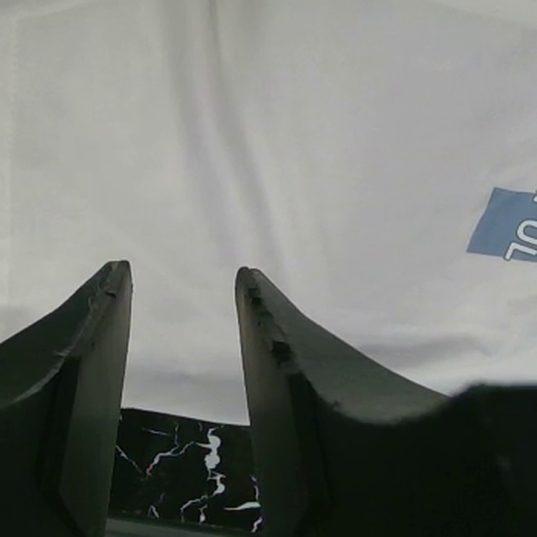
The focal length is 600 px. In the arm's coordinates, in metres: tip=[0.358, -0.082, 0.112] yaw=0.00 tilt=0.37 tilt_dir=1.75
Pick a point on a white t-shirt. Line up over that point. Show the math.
White t-shirt: at (313, 128)
Going straight down, the gripper lands at: (204, 131)
Error right in the picture ~ 0.042 m
Error up in the picture ~ 0.004 m
Picture right, in the arm's axes = (cos(yaw), sin(yaw)) = (cos(0.00), sin(0.00)) = (1.000, 0.000)
Picture up, in the arm's axes = (-sin(yaw), cos(yaw)) = (0.000, 1.000)
Move = error right * picture right + error up * picture up = 0.042 * (1.000, 0.000) + 0.004 * (0.000, 1.000) = (0.042, 0.004) m
Target = tip + move = (0.358, -0.082) + (0.042, 0.004) = (0.400, -0.078) m
Length of the move = sqrt(0.042**2 + 0.004**2) = 0.042 m
Lined up before the move (within 0.02 m)? 0.042 >= 0.02, so no
